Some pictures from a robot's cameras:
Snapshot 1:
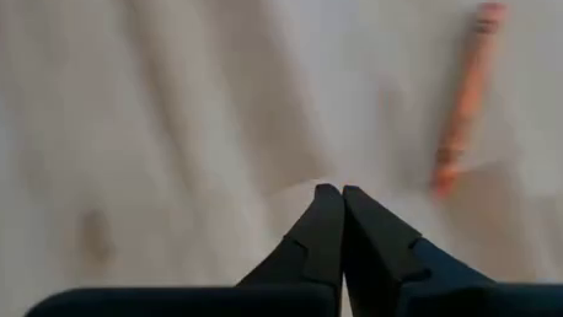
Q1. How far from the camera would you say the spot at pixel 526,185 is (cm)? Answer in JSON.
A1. {"estimate_cm": 17.6}

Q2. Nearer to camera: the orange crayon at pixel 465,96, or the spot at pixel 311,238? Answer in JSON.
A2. {"estimate": "spot at pixel 311,238"}

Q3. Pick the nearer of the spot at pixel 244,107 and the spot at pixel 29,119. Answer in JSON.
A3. {"estimate": "spot at pixel 244,107"}

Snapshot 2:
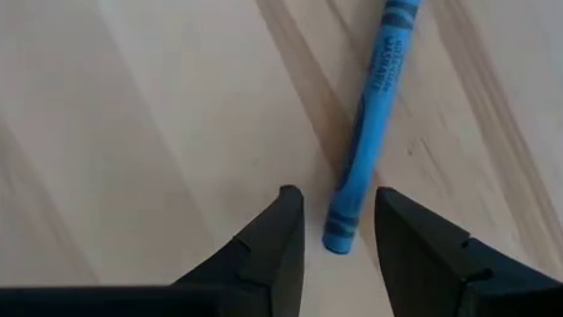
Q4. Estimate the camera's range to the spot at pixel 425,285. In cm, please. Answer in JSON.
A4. {"estimate_cm": 7.2}

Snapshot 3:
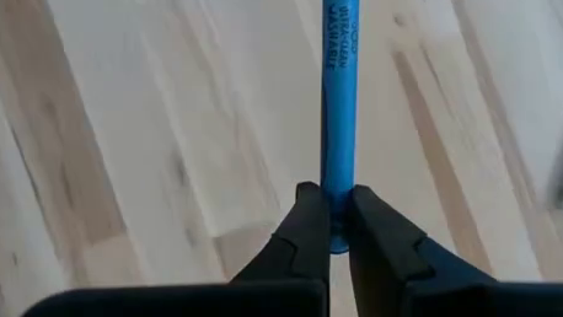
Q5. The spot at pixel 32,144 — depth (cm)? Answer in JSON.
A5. {"estimate_cm": 23.7}

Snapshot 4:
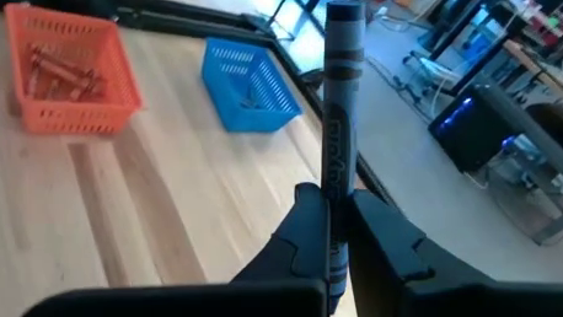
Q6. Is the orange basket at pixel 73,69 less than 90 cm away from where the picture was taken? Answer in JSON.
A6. {"estimate": true}

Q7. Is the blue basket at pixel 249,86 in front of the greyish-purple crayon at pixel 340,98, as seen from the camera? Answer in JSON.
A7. {"estimate": false}

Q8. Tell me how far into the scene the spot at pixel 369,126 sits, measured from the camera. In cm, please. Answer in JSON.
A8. {"estimate_cm": 267.5}

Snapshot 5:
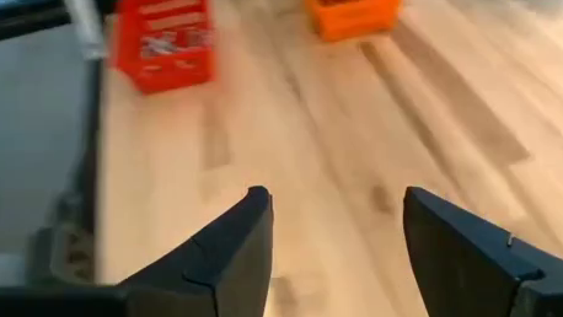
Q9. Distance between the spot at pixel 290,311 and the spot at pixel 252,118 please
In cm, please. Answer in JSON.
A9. {"estimate_cm": 20.9}

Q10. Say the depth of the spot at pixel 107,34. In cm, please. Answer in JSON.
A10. {"estimate_cm": 58.0}

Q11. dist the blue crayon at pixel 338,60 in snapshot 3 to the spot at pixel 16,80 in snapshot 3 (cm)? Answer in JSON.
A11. {"estimate_cm": 22.0}

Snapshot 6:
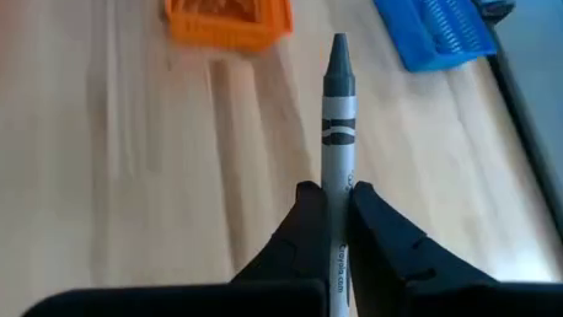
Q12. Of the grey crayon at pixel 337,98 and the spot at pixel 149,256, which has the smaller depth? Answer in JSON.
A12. {"estimate": "grey crayon at pixel 337,98"}

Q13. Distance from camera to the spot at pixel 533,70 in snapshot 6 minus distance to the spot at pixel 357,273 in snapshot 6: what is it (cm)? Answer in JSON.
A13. {"estimate_cm": 206.0}

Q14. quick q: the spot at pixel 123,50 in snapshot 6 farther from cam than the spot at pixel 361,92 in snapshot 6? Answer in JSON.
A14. {"estimate": false}

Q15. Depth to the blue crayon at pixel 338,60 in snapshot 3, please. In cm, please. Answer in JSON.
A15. {"estimate_cm": 9.1}

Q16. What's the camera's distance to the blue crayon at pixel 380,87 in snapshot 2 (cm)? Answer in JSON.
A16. {"estimate_cm": 10.5}

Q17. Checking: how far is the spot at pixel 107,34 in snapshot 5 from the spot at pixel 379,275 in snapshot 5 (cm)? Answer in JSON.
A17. {"estimate_cm": 50.3}

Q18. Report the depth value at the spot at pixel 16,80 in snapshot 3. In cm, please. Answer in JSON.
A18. {"estimate_cm": 23.5}

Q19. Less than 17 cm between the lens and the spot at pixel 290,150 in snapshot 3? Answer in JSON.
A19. {"estimate": false}

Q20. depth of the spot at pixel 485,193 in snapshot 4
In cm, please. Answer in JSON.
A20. {"estimate_cm": 287.0}

